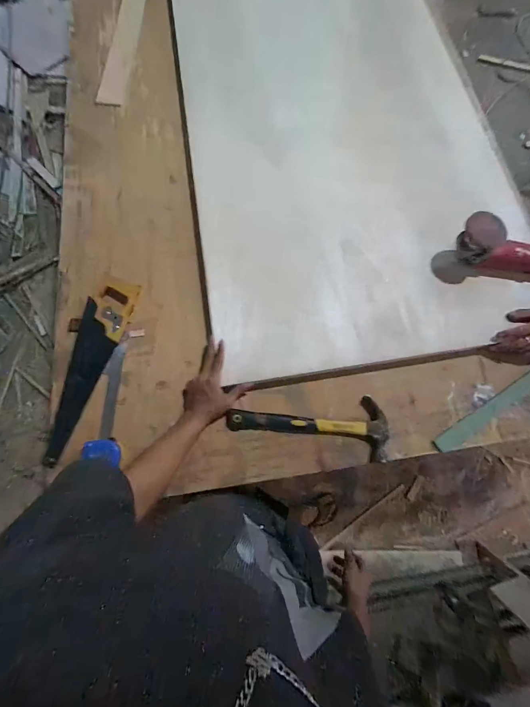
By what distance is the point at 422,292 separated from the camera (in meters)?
0.724

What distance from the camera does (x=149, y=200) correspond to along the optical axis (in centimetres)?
79.2

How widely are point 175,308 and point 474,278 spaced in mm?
702

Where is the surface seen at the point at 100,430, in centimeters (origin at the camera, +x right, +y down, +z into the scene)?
(-33.2, 15.4, 65.3)

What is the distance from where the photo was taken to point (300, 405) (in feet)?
2.258

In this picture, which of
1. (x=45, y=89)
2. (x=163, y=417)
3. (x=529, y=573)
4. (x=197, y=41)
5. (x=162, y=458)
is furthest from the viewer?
(x=45, y=89)

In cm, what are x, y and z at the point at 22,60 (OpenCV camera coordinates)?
(-147.0, -177.7, 187.0)

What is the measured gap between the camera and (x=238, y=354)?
2.182ft

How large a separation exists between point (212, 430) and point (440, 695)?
1.365 m

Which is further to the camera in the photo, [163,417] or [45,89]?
[45,89]

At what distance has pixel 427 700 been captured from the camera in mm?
1176

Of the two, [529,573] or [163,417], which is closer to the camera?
[163,417]

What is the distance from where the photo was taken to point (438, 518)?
4.563ft

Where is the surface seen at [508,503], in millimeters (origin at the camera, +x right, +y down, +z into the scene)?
(1031, 633, 1361)

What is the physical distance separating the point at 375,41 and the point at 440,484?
65.69 inches

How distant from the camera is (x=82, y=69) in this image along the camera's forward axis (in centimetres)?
90.5

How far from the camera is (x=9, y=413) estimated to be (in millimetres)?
1411

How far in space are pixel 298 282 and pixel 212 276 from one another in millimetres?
194

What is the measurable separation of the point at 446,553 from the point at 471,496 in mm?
263

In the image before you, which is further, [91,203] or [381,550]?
[381,550]

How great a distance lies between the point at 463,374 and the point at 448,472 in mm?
950

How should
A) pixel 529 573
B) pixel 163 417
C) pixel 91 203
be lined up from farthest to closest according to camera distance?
pixel 529 573
pixel 91 203
pixel 163 417

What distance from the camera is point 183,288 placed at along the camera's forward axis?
738mm
